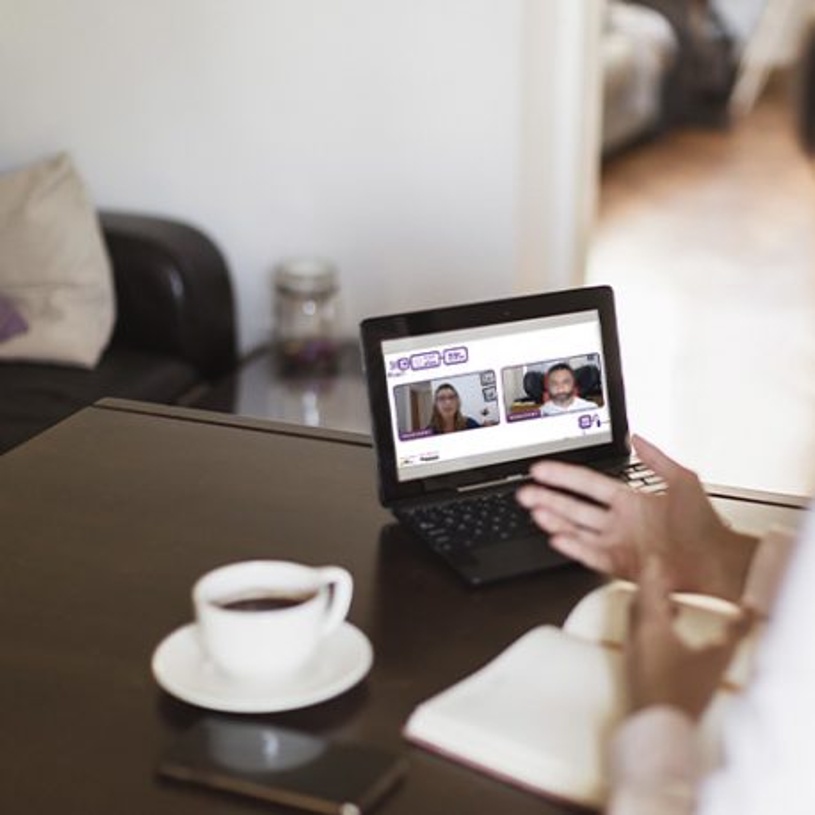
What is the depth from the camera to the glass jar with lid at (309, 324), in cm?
277.5
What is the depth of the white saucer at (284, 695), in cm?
104.6
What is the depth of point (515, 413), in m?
1.383
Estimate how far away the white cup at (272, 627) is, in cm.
103.9
